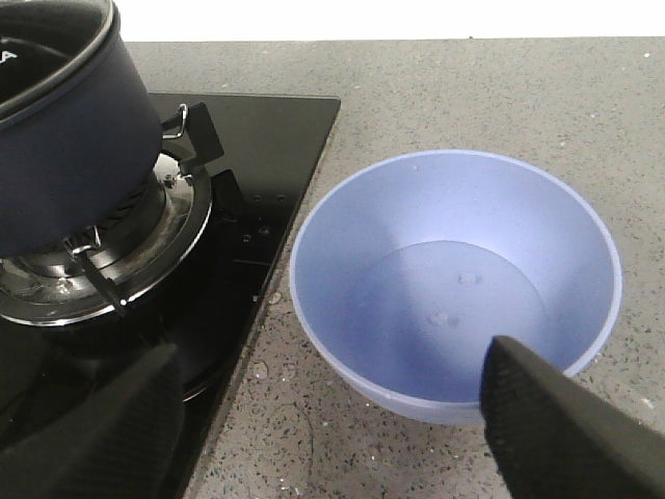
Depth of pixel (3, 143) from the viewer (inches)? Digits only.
9.4

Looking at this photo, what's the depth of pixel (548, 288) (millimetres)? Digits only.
271

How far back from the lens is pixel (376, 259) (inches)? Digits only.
12.2

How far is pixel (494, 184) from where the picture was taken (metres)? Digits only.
0.282

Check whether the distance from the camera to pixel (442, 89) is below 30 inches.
yes

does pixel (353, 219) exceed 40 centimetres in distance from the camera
no

